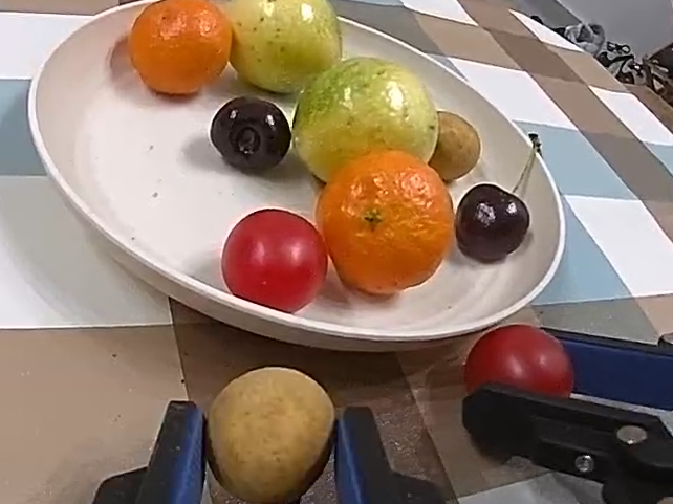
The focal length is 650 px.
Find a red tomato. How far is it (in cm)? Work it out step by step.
Position in the image: (272, 255)
Edge pixels: (225, 241), (325, 276)
Size in pixels = sqrt((325 - 225)^2 + (276 - 241)^2) = 106 px
Real size ≈ 2.8 cm
Distance from the camera = focal length * real size / size in pixels = 650 * 2.8 / 106 = 17.2 cm
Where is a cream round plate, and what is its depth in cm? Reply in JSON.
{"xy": [131, 159], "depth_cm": 21.9}
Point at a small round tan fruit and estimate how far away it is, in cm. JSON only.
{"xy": [272, 420], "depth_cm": 11.4}
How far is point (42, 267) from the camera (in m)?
0.180
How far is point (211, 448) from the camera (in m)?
0.120
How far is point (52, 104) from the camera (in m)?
0.203
